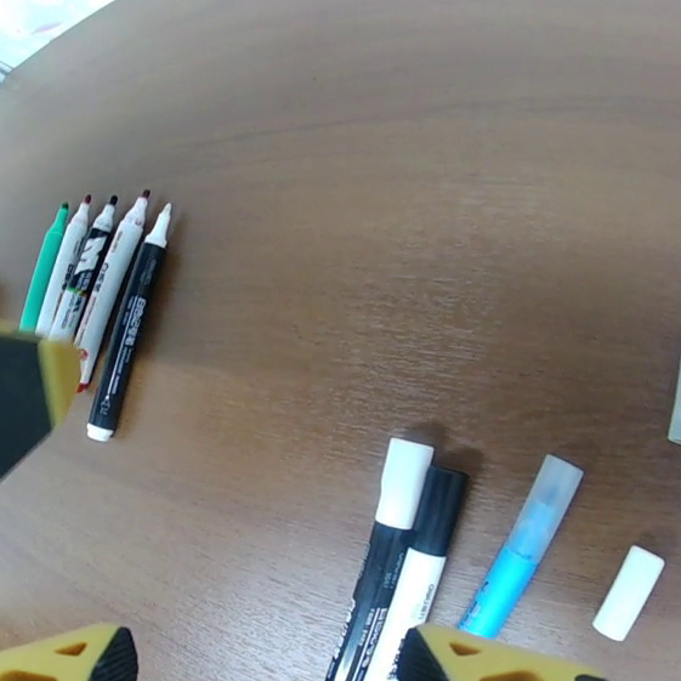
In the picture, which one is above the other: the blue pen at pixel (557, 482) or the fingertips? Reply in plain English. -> In the picture, the blue pen at pixel (557, 482) is above the fingertips.
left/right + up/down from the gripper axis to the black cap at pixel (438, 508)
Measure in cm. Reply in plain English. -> To line the gripper up with the black cap at pixel (438, 508) in its own frame, it should move 5.4 cm right and 3.2 cm down.
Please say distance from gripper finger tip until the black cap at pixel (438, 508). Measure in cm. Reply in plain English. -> The black cap at pixel (438, 508) is located 9.8 cm from the end effector's fingertips.
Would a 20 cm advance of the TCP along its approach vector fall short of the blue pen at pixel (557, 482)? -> No.
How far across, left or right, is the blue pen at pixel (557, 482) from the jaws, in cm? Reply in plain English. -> The lateral shift required before the jaws line up with the blue pen at pixel (557, 482) is 9.3 cm right.
